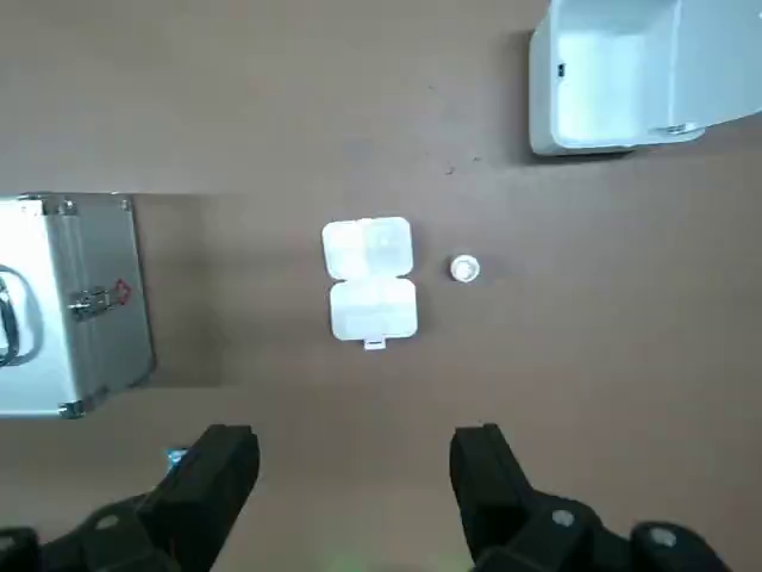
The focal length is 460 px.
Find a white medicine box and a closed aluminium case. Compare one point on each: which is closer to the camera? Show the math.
White medicine box: pixel (369, 280), depth ≈ 59.6 cm
Closed aluminium case: pixel (61, 303), depth ≈ 48.4 cm
Compare the depths: 48.4 < 59.6
Closer to the camera: closed aluminium case
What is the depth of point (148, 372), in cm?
64.3
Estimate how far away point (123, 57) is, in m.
0.58
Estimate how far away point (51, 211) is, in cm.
47.4
